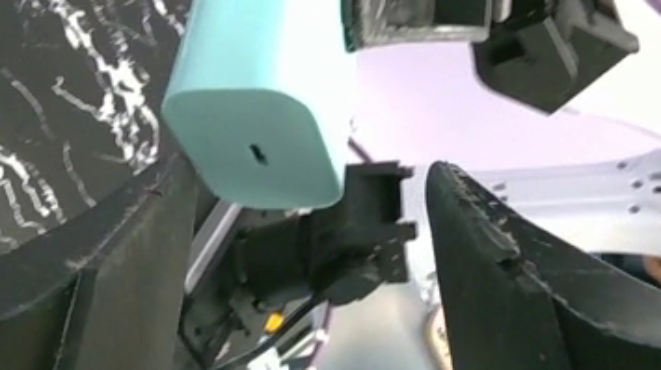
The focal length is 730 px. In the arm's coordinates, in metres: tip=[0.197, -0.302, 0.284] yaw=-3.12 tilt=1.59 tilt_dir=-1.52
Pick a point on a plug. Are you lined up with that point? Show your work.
Plug: at (263, 84)
Spot straight below the gripper: left of the image
Offset right in the image: about -0.034 m, ignoring height (the point only appears right of the landing spot because of the viewpoint)
Offset up in the image: about -0.006 m
Image right, in the arm's axes = (cos(yaw), sin(yaw)) = (cos(-3.12), sin(-3.12)) = (-1.000, -0.022)
Image up, in the arm's axes = (-sin(yaw), cos(yaw)) = (0.022, -1.000)
Move = offset right * image right + offset up * image up = -0.034 * (-1.000, -0.022) + (-0.006) * (0.022, -1.000) = (0.034, 0.007) m
New position = tip + move = (0.197, -0.302) + (0.034, 0.007) = (0.231, -0.295) m
Length of the move = sqrt(0.034^2 + 0.007^2) = 0.035 m
Lined up (within 0.02 m)? 0.035 >= 0.02, so no
